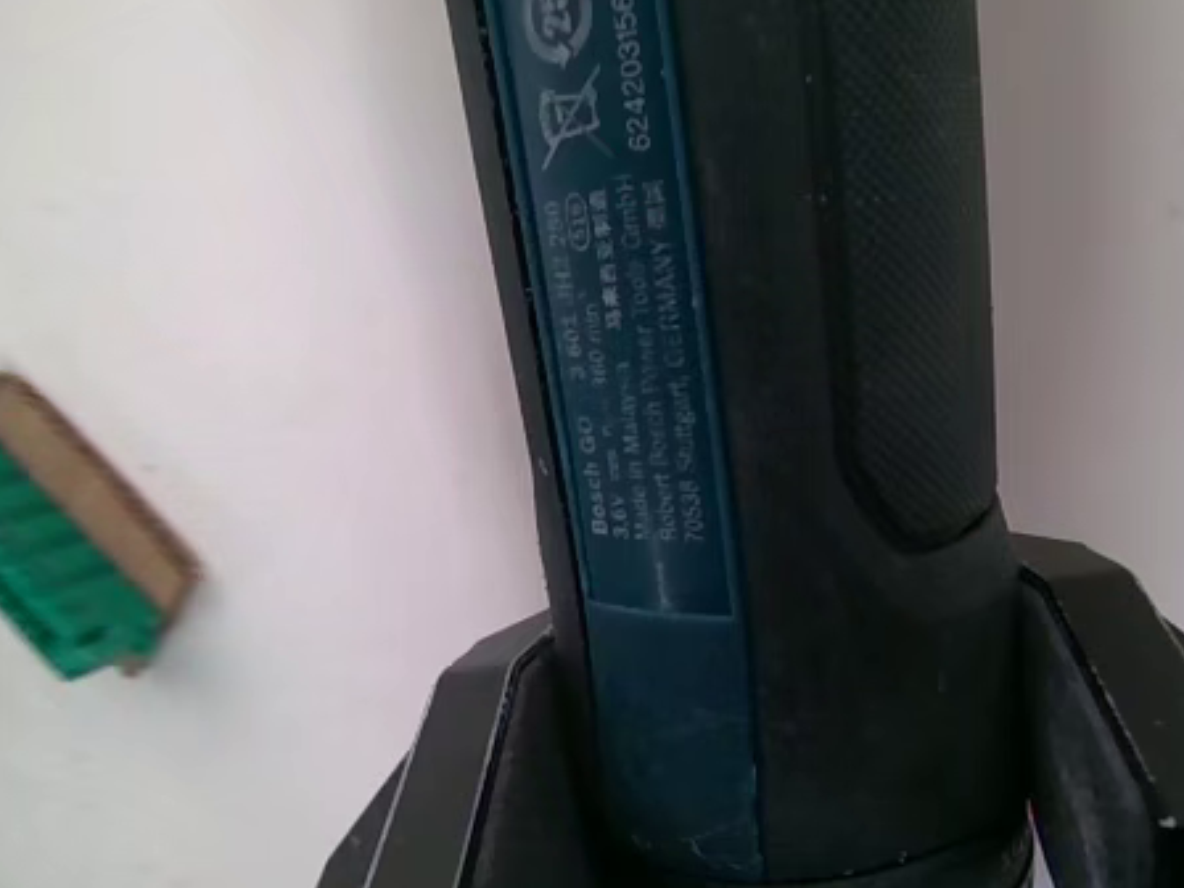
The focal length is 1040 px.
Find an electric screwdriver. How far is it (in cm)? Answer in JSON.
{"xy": [738, 181], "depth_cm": 6.2}
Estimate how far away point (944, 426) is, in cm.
6.9
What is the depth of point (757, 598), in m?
0.07
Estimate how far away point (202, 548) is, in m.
0.14
